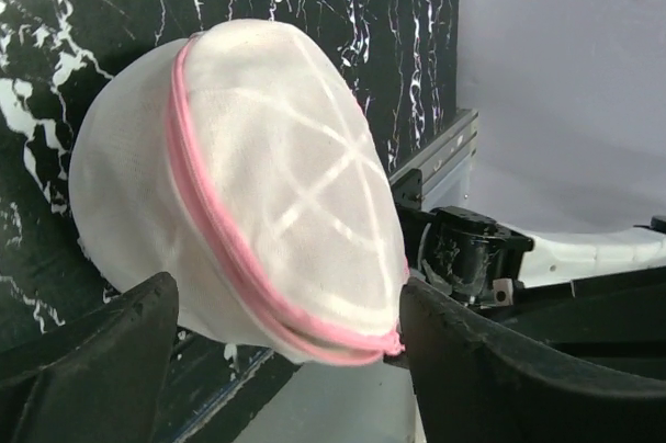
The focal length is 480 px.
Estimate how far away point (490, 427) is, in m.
0.082
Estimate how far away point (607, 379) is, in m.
0.069
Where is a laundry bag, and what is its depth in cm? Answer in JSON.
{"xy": [229, 189], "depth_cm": 16.5}
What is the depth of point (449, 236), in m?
0.437
